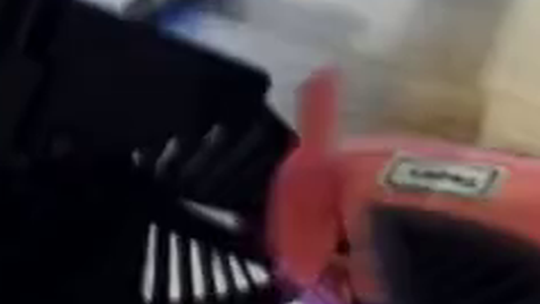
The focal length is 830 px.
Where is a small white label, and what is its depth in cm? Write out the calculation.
Pixel: (468, 180)
Edges: (387, 172), (500, 183)
Size in pixels = sqrt((500 - 387)^2 + (183 - 172)^2) = 114 px
Actual size: about 3.4 cm
Depth = focal length * actual size / size in pixels = 830 * 3.4 / 114 = 24.8 cm
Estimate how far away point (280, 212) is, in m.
0.217
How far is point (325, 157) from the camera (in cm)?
21.9
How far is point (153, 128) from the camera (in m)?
0.196
